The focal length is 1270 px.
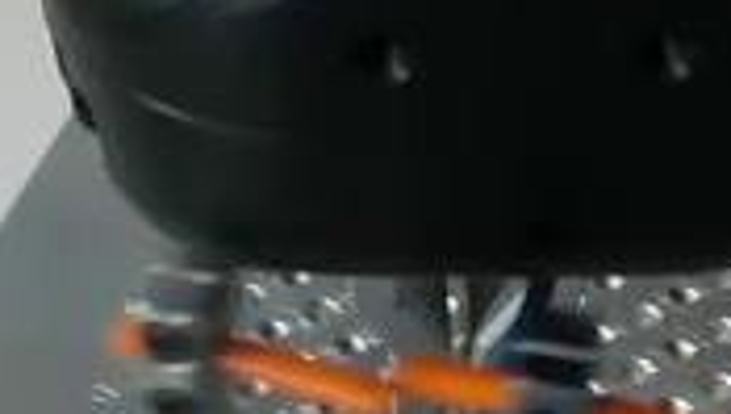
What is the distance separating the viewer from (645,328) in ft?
1.065

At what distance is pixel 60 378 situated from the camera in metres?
0.304

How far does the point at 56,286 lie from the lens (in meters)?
0.328

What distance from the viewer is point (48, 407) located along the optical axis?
0.974 feet

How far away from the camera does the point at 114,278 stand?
0.331 meters

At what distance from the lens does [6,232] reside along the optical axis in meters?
0.343

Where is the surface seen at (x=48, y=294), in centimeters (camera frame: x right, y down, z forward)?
(-8.2, 2.3, 32.6)

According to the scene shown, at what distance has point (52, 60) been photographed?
43.0cm

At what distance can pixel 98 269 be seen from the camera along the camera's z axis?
0.334 meters

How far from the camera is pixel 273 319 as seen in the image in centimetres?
32.3
